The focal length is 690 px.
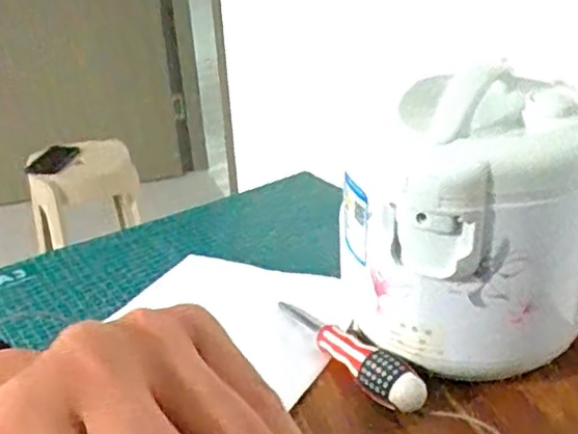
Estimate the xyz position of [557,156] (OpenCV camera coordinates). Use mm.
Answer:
(178, -40, 451)

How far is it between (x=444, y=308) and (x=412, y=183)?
10.8 cm

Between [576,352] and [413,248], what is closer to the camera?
[413,248]

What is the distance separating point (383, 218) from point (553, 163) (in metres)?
0.120

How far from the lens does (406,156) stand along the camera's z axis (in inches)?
18.08

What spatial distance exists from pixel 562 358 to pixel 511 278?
0.384ft

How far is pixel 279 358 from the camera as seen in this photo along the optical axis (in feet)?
2.008

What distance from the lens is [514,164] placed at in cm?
44.2

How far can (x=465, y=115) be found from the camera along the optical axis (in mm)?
468

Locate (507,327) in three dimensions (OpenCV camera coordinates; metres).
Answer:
(0.160, 0.081, 0.495)

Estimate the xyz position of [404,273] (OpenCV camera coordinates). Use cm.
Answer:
(8.5, 4.2, 50.1)

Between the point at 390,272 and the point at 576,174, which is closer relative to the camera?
the point at 576,174

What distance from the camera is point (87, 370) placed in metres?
0.186

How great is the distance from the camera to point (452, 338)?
505mm

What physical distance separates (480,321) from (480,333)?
0.46 inches

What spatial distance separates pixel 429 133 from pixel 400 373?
0.590ft

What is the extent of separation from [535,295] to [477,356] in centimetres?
6.4

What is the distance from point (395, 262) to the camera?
19.72 inches

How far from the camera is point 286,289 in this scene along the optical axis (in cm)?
67.4

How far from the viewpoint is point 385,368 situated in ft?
1.700

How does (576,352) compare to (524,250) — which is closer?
(524,250)
